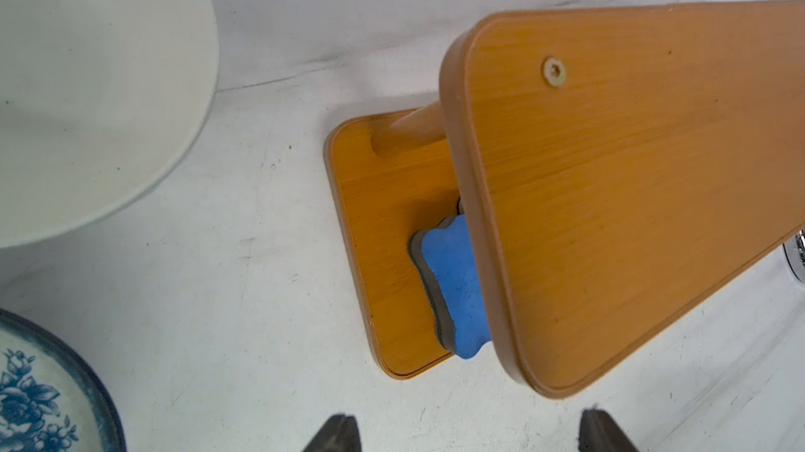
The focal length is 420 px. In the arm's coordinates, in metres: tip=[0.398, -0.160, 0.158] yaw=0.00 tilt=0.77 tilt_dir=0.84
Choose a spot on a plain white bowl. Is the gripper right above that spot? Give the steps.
Plain white bowl: at (31, 35)
Where the gripper would land: (309, 318)
Offset right in the image ~ -0.108 m
Offset up in the image ~ 0.113 m
Image right, in the arm's axes = (cos(yaw), sin(yaw)) = (cos(0.00), sin(0.00)) = (1.000, 0.000)
Image up, in the arm's axes = (-sin(yaw), cos(yaw)) = (0.000, 1.000)
Move = offset right * image right + offset up * image up = -0.108 * (1.000, 0.000) + 0.113 * (0.000, 1.000) = (-0.108, 0.113) m
New position = tip + move = (0.398, -0.160) + (-0.108, 0.113) = (0.290, -0.047) m
Distance to move = sqrt((-0.108)**2 + 0.113**2) = 0.156 m
Lined up (within 0.02 m)? 0.156 >= 0.02, so no
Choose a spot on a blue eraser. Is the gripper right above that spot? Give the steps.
Blue eraser: at (443, 254)
Where the gripper would land: (309, 318)
Offset right in the image ~ 0.061 m
Offset up in the image ~ 0.030 m
Image right, in the arm's axes = (cos(yaw), sin(yaw)) = (cos(0.00), sin(0.00)) = (1.000, 0.000)
Image up, in the arm's axes = (-sin(yaw), cos(yaw)) = (0.000, 1.000)
Move = offset right * image right + offset up * image up = 0.061 * (1.000, 0.000) + 0.030 * (0.000, 1.000) = (0.061, 0.030) m
New position = tip + move = (0.398, -0.160) + (0.061, 0.030) = (0.459, -0.130) m
Distance to move = sqrt(0.061**2 + 0.030**2) = 0.068 m
Lined up (within 0.02 m)? 0.068 >= 0.02, so no
